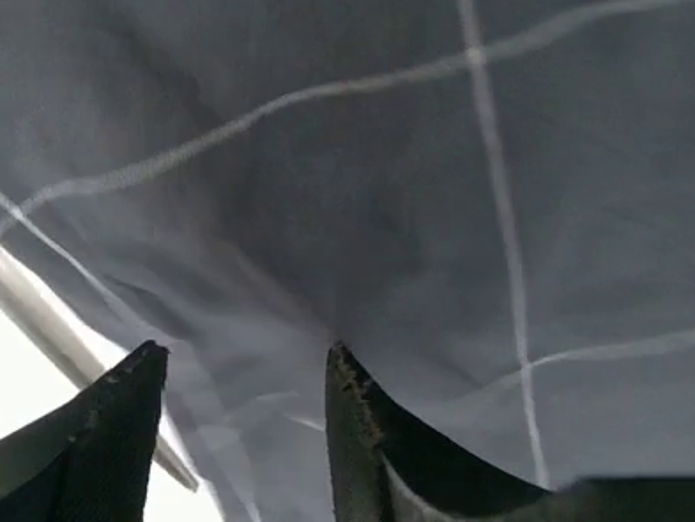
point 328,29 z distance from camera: 120 millimeters
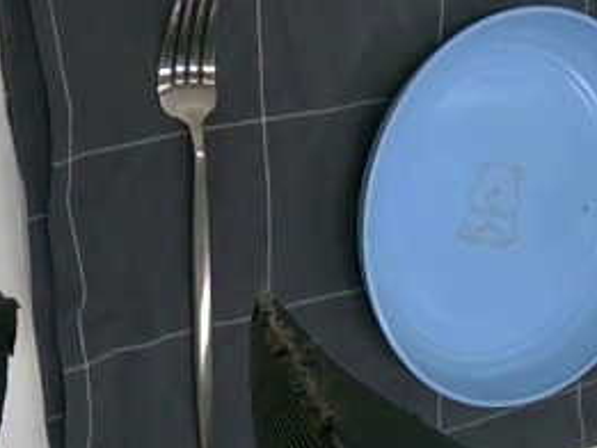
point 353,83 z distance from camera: 423 millimeters
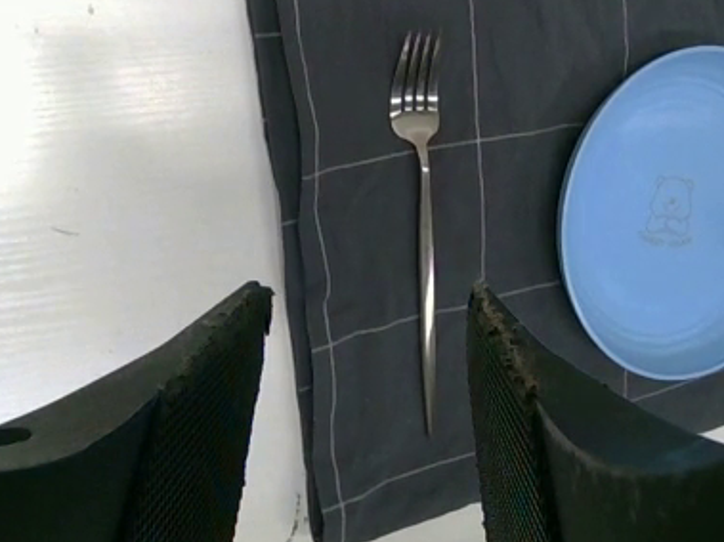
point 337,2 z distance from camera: 352 millimeters
